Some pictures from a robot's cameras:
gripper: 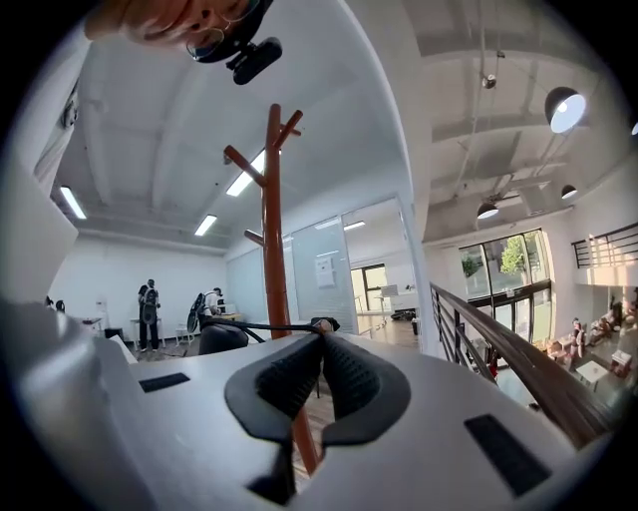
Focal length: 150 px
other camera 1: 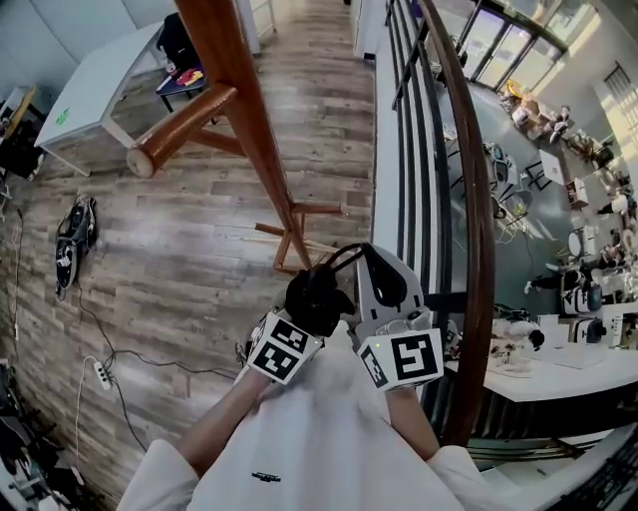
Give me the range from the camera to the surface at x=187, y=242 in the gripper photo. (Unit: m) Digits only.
4.09
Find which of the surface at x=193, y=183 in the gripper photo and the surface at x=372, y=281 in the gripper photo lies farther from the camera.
surface at x=372, y=281 in the gripper photo
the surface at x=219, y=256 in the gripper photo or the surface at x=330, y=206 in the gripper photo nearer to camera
surface at x=330, y=206 in the gripper photo
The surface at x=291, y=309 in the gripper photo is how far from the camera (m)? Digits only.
3.02
